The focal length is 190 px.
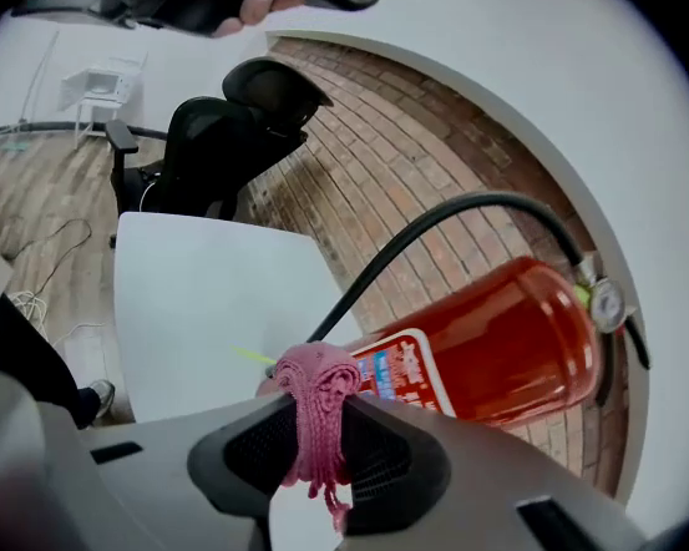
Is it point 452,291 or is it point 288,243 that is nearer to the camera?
point 452,291

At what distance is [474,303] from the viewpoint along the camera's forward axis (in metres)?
0.122

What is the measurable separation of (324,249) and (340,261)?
8.7 centimetres

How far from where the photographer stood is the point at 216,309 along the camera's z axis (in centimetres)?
30.7

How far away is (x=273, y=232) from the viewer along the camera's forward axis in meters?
0.568

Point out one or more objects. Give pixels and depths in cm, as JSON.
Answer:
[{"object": "printed label", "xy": [401, 363], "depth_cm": 13.0}]

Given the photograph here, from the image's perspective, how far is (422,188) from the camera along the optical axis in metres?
0.523

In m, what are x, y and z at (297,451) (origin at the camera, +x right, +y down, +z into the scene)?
(-0.025, 0.103, 0.080)

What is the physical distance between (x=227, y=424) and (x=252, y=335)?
1.056 ft

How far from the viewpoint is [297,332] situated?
1.382 ft

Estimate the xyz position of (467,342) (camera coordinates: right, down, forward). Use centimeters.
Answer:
(8.2, 4.1, 10.9)

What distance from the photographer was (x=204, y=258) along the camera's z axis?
34.4 cm

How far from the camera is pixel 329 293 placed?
0.606m

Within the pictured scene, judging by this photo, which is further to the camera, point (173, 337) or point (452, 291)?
point (452, 291)

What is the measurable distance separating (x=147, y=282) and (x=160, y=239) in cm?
10.5

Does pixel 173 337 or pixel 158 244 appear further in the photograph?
pixel 158 244

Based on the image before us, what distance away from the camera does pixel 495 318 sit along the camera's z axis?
0.341 feet

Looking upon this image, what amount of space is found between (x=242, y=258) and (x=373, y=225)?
1.327 ft
